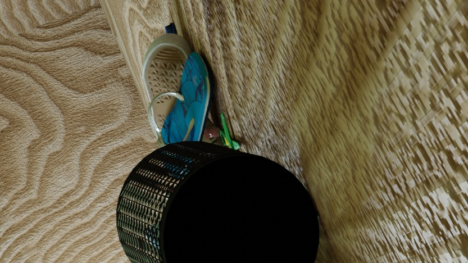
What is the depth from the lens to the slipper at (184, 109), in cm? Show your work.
Edge pixels: (192, 52), (171, 144)
Physical size across the view ~ 15.8 cm
Size in pixels = sqrt((192 - 171)**2 + (144 - 52)**2) = 94 px
Focal length ~ 520 px
Depth = focal length * physical size / size in pixels = 520 * 15.8 / 94 = 87.4 cm
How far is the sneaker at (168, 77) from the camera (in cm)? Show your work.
Edge pixels: (185, 39), (154, 133)
Physical size across the view ~ 17.5 cm
Size in pixels = sqrt((185 - 154)**2 + (133 - 39)**2) = 99 px
Depth = focal length * physical size / size in pixels = 520 * 17.5 / 99 = 91.9 cm
